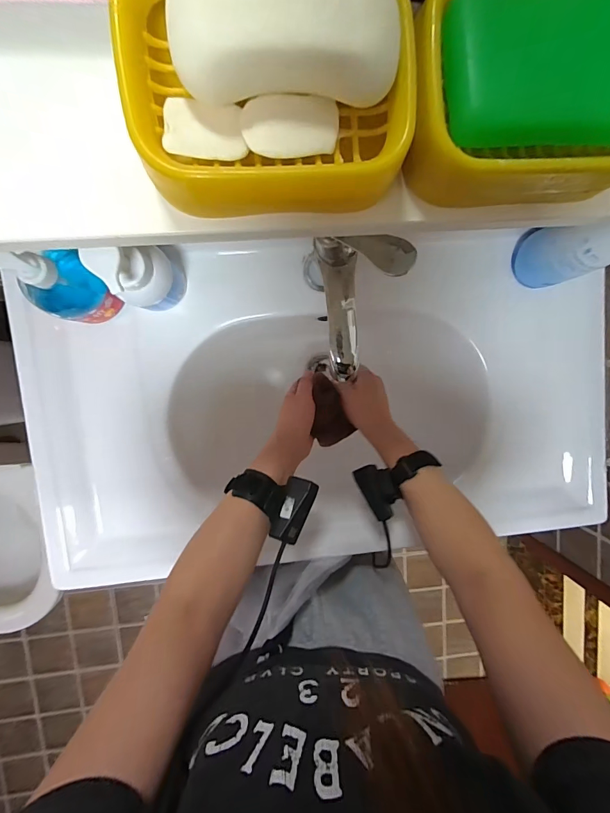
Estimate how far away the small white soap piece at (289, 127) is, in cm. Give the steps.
Opposite edges: (240, 126), (339, 126)
True size ~ 4.4 cm
Apparent size = 339 - 240 = 99 px
Focal length ~ 370 px
Depth = focal length * true size / apparent size = 370 * 4.4 / 99 = 16.4 cm
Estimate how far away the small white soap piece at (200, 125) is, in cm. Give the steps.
Opposite edges: (161, 144), (246, 144)
True size ~ 3.6 cm
Apparent size = 246 - 161 = 85 px
Depth = focal length * true size / apparent size = 370 * 3.6 / 85 = 15.7 cm
